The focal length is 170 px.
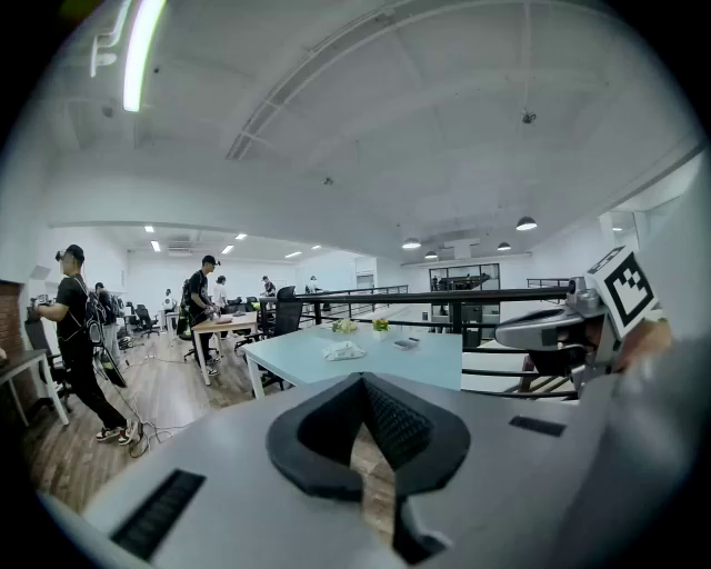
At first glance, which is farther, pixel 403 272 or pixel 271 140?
pixel 403 272

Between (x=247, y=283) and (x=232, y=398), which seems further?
(x=247, y=283)

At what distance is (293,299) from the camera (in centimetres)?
180.4

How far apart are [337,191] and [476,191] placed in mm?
3402

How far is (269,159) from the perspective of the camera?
2.43m

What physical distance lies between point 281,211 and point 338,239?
1.54 meters

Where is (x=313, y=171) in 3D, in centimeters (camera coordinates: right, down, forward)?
(-90.4, -236.3, 295.2)

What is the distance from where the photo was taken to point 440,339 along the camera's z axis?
90.7 cm

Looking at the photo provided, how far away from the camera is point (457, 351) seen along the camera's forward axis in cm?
71.1

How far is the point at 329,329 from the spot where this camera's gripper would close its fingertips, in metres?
1.27

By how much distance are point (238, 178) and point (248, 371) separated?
3059 mm

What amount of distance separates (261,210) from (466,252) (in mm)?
5973

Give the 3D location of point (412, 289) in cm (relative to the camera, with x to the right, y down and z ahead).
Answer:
(196.7, 6.6, 589.7)

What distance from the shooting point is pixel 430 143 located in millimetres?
2239

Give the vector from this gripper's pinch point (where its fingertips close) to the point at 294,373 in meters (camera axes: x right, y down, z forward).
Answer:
(-0.267, 0.300, 0.507)

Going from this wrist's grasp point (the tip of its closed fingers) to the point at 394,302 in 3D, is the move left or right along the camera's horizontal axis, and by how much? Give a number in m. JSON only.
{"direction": "right", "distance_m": 0.279}

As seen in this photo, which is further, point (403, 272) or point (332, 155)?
point (403, 272)

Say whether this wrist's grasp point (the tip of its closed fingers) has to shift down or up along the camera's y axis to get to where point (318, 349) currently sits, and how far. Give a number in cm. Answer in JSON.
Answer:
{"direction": "down", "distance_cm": 29.3}

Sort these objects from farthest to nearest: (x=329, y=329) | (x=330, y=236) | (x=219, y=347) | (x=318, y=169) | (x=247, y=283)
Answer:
(x=247, y=283) → (x=330, y=236) → (x=318, y=169) → (x=219, y=347) → (x=329, y=329)

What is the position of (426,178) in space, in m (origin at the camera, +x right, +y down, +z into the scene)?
(1.471, -2.383, 3.124)

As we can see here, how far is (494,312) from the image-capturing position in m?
5.73

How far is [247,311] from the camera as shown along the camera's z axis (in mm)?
3266

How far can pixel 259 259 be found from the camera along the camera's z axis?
5.34 m

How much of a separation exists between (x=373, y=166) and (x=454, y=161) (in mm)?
1608

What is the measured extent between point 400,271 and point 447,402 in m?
5.96

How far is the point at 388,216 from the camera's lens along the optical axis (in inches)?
187.09

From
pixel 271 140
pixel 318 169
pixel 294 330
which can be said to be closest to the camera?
pixel 294 330
